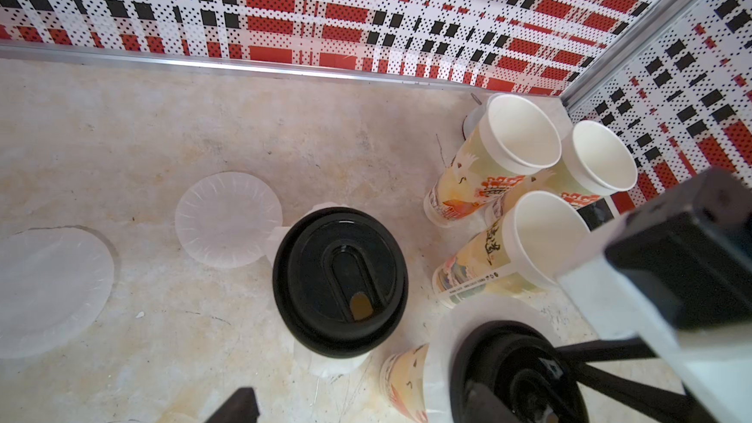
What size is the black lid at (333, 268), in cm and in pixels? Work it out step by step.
True span ~ 8.6 cm
Edges: (305, 217), (375, 346)
Apparent span = sqrt((375 - 305)**2 + (346 - 217)**2) = 147 px
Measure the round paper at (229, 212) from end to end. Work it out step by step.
True span ~ 11.6 cm
Edges: (200, 261), (252, 175)
Apparent span = sqrt((252 - 200)**2 + (261 - 175)**2) = 100 px
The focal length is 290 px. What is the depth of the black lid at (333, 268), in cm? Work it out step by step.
Distance from the camera = focal length * true span / apparent span = 290 * 8.6 / 147 = 17.0 cm
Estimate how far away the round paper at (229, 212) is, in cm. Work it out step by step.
Distance from the camera = focal length * true span / apparent span = 290 * 11.6 / 100 = 33.6 cm
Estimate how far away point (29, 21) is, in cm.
37.5
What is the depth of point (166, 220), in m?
0.336
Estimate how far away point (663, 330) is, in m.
0.083
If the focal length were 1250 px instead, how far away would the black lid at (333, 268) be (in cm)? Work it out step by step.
Distance from the camera = focal length * true span / apparent span = 1250 * 8.6 / 147 = 73.1 cm
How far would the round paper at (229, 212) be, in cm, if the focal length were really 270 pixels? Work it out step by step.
Distance from the camera = focal length * true span / apparent span = 270 * 11.6 / 100 = 31.3 cm
